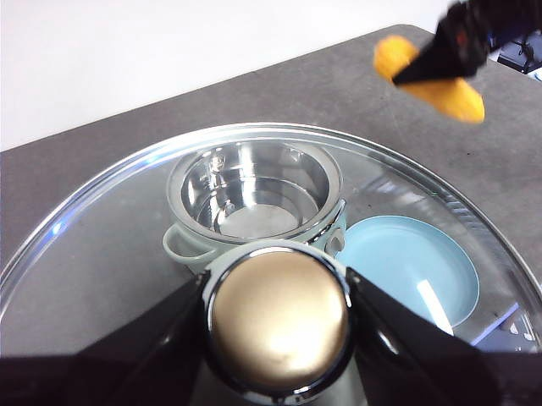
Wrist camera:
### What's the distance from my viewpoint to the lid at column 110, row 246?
612 millimetres.

